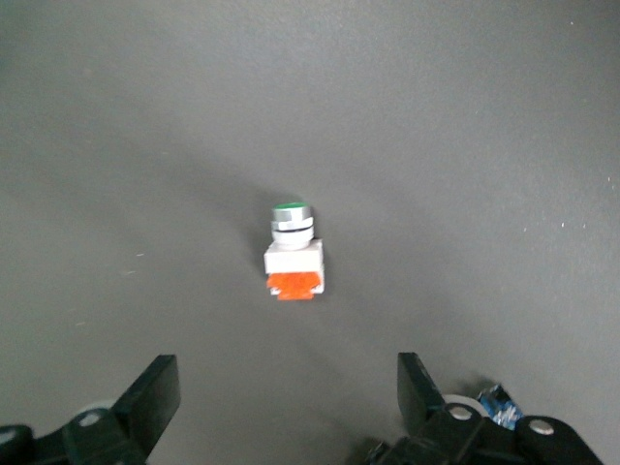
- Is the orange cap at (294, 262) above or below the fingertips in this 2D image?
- Above.
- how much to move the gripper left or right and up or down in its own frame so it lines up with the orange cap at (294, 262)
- Left by 0.3 centimeters / up by 3.7 centimeters.
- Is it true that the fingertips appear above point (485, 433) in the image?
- Yes.
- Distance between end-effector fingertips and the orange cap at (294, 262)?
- 9.9 centimeters.
